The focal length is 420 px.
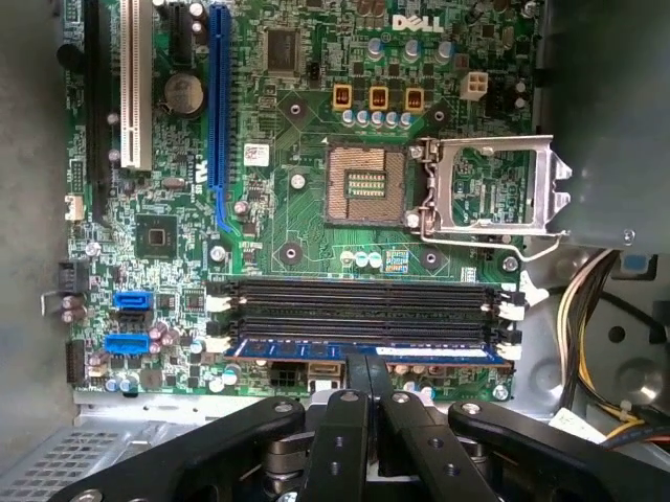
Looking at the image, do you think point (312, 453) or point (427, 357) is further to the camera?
point (427, 357)

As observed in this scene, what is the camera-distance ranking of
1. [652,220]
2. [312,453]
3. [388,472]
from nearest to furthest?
1. [312,453]
2. [388,472]
3. [652,220]

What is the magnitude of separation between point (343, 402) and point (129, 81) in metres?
0.18

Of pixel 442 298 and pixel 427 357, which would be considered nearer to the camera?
pixel 427 357

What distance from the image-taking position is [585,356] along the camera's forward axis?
23.8 centimetres

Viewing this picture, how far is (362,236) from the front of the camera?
220mm

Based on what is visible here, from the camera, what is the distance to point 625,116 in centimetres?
15.9

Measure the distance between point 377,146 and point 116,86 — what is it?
135 mm

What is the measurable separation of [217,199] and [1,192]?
91mm

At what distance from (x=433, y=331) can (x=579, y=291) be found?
0.268ft

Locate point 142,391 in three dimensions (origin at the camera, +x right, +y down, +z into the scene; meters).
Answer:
(-0.107, 0.075, 0.227)

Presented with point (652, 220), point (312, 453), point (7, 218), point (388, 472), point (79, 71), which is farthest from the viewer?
point (79, 71)

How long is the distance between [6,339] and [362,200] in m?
0.18

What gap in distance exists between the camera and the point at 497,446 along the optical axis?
101 mm

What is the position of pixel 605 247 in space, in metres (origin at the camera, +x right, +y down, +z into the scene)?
(0.111, -0.004, 0.169)

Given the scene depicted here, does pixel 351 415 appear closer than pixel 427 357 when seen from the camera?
Yes

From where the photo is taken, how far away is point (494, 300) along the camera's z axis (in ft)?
0.69

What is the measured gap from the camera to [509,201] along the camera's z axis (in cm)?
21.9

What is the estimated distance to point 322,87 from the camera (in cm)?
21.3

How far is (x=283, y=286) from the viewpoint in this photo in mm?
217

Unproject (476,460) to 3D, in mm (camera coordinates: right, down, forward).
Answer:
(35, 51, 103)

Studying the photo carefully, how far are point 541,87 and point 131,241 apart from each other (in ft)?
0.77

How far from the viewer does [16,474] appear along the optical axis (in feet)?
0.60
